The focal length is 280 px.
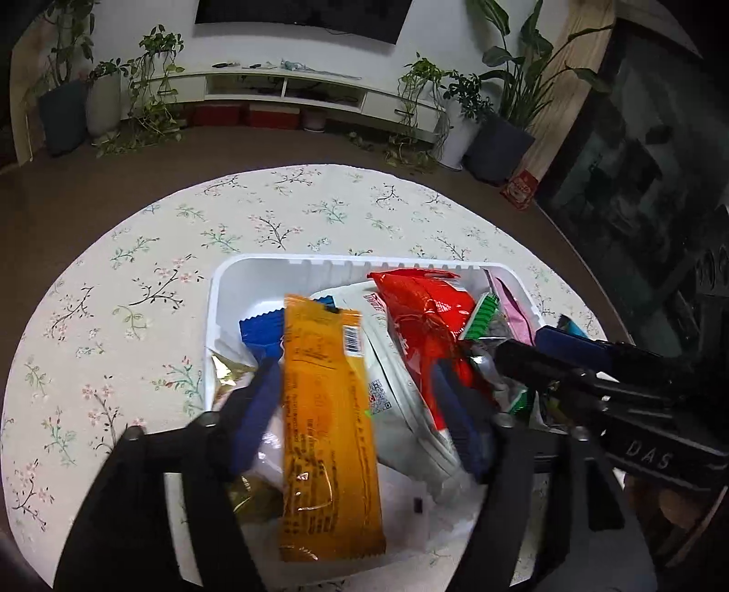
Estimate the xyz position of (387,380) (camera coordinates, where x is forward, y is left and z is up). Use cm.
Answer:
(14.2, -1.6, -4.6)

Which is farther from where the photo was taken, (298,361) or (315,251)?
(315,251)

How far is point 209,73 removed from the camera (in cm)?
109.7

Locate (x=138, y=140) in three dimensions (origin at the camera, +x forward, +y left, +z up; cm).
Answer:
(115.6, 135.2, 95.0)

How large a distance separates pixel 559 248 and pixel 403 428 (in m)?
2.316

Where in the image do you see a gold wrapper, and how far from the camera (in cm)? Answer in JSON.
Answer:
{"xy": [223, 373], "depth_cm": 13.6}

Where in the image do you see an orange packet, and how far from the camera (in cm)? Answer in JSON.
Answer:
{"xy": [325, 432], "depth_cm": 10.4}

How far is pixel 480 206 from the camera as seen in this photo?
1653mm

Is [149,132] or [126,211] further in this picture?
[149,132]

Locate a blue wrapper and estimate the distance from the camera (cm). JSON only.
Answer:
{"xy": [261, 333], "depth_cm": 15.2}

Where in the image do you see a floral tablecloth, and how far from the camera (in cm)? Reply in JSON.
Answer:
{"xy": [136, 255], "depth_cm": 20.0}

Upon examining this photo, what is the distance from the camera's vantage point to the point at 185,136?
133.9 cm

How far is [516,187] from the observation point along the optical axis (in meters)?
1.876

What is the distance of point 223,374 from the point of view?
135 millimetres

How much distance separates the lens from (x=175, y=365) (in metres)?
0.160

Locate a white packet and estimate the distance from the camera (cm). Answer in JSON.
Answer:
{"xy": [396, 373], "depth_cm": 14.6}

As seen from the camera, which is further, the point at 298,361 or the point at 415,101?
the point at 415,101

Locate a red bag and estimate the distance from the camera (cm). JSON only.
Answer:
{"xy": [423, 314], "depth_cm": 16.9}

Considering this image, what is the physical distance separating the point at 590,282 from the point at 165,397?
8.114 ft

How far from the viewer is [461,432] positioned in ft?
0.252

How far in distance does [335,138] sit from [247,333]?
6.115 feet

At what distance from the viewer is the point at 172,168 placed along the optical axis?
109.7cm

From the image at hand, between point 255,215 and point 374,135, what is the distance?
5.972 ft
